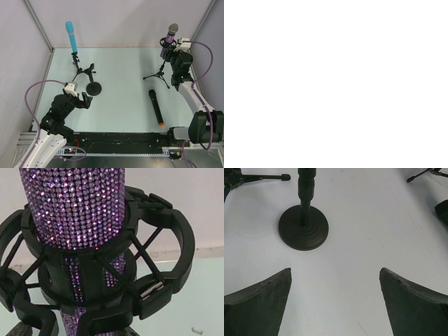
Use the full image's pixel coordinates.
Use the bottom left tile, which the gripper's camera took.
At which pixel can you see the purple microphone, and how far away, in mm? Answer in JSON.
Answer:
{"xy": [69, 177], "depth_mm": 116}

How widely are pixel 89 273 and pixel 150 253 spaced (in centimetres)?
44.0

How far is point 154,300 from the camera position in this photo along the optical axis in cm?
13.5

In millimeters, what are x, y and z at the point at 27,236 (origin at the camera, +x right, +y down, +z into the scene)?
(-37, -7, 146)

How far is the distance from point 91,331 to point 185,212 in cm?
43.2

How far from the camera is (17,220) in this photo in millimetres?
164

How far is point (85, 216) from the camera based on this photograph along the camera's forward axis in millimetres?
127

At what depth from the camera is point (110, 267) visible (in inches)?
5.59

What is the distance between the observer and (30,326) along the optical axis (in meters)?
0.129

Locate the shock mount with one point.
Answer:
(6, 258)

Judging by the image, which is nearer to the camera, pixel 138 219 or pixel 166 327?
pixel 138 219

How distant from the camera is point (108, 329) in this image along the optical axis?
0.429 ft

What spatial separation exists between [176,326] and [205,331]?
1.52 inches

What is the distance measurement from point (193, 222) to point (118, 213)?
430 mm

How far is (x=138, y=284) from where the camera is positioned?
5.40 inches

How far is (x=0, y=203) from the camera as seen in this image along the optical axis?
19.46 inches

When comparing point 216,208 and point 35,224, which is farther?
point 216,208

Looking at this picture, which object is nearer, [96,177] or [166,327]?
[96,177]

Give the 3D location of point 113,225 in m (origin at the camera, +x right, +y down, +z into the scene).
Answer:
(0.000, -0.010, 0.137)
